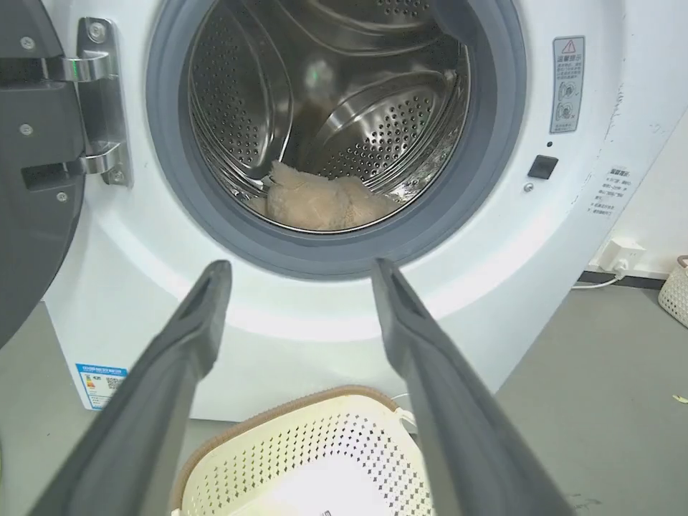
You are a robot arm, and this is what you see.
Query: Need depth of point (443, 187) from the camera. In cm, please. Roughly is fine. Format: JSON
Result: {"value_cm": 41}
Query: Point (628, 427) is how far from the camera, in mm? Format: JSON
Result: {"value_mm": 730}
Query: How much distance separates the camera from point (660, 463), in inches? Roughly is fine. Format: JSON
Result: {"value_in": 26}
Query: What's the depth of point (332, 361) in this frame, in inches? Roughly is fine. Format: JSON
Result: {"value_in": 19}
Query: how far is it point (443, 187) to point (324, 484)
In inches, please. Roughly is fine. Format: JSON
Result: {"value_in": 18}
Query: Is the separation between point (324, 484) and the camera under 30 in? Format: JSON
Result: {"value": true}
